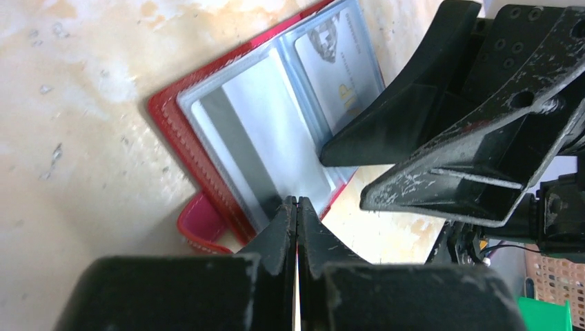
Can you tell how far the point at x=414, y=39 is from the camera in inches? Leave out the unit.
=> 11.0
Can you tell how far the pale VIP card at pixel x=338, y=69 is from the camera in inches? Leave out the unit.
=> 7.5
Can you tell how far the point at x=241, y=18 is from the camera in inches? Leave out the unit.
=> 5.5
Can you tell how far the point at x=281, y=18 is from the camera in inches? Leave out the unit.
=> 6.2
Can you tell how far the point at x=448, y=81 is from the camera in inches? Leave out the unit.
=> 7.0
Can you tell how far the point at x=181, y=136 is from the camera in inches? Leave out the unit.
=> 4.6
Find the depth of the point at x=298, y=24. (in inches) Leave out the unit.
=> 6.5
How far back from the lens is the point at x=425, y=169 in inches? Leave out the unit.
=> 5.4
